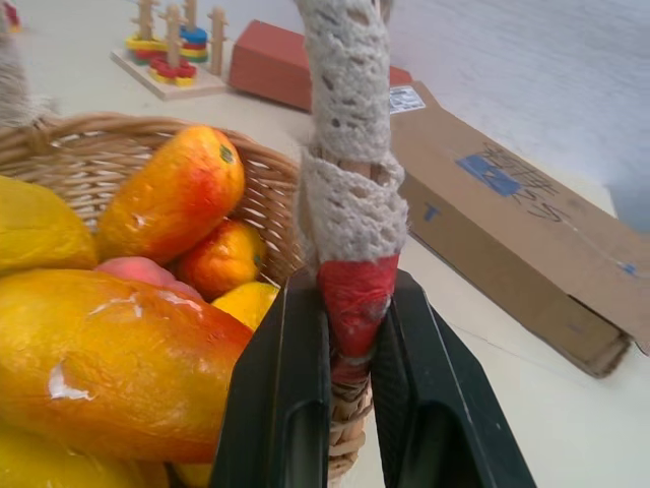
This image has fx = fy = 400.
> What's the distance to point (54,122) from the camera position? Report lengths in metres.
0.21 m from the camera.
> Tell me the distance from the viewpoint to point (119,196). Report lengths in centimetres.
Around 20 cm.
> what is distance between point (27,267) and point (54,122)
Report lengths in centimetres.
They're about 10 cm apart.
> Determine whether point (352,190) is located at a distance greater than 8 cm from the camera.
Nope.
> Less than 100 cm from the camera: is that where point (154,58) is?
Yep.
